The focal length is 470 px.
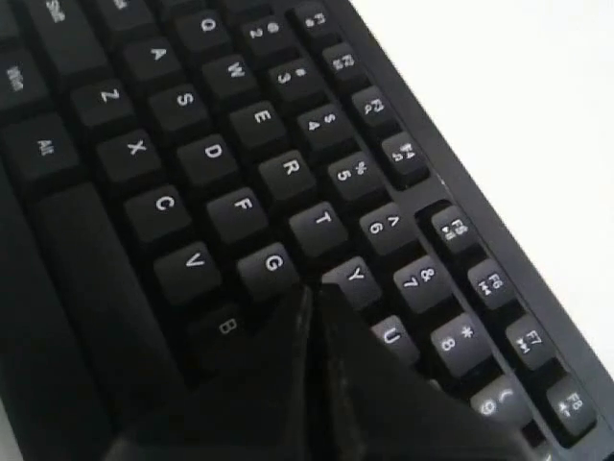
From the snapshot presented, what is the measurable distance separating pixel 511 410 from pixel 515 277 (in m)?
0.038

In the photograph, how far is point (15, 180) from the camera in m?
0.127

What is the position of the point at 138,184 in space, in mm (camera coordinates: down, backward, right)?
(-7, -132, -46)

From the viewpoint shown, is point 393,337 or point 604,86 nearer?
point 393,337

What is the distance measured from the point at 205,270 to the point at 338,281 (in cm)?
3.6

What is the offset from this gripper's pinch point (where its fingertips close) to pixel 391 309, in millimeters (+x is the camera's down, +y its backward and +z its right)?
(-6, -13, 22)

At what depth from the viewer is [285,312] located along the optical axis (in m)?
0.098

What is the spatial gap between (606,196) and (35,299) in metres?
0.205

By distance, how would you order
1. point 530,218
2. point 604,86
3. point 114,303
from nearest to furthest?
point 114,303 < point 530,218 < point 604,86

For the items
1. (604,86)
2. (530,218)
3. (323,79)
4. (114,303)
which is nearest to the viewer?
(114,303)

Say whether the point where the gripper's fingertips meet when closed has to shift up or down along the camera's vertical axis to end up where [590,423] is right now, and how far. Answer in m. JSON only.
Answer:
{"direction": "down", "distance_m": 0.024}

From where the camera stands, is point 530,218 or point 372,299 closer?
point 372,299

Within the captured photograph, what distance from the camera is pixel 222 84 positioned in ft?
0.481

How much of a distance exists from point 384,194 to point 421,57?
0.083m

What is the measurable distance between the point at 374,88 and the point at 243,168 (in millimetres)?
52

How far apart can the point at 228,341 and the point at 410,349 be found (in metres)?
0.048

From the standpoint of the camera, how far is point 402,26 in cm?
20.2

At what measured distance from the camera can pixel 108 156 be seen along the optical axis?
132 mm

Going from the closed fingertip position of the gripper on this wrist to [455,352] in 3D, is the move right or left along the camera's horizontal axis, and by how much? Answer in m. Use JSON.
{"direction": "right", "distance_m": 0.039}

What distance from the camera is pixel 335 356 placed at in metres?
0.080

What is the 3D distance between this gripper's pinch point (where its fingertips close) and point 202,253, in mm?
37

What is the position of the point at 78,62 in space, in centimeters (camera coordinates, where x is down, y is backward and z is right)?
(-4.3, -14.0, -6.7)

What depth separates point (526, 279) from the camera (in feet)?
0.475

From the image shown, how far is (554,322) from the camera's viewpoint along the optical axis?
0.464ft

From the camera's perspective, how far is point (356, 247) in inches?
5.43

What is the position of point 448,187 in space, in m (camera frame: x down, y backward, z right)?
(-0.007, -0.152, 0.046)

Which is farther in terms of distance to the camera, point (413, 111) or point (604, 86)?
point (604, 86)
